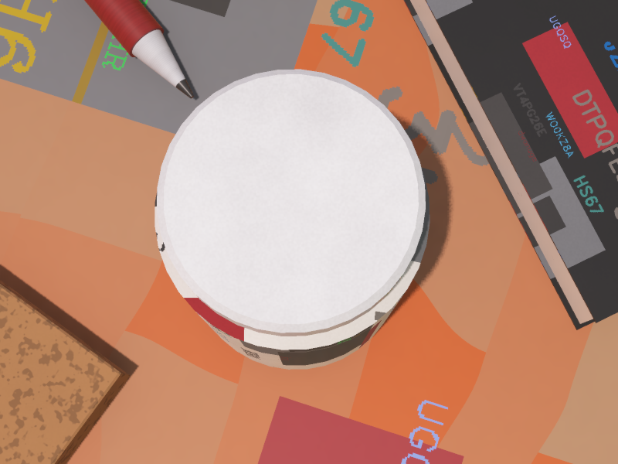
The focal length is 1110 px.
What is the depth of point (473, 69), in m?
0.391
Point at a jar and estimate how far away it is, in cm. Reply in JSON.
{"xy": [292, 216], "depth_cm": 28.4}
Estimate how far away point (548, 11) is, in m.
0.394
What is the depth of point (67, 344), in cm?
38.1
